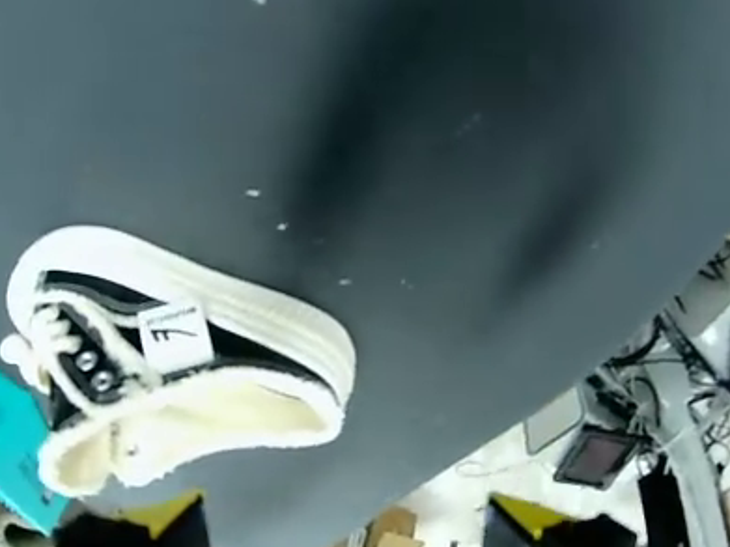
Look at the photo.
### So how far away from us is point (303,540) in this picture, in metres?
approximately 0.436 metres

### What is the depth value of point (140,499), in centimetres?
approximately 50.0 centimetres

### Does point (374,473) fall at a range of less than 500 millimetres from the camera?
yep

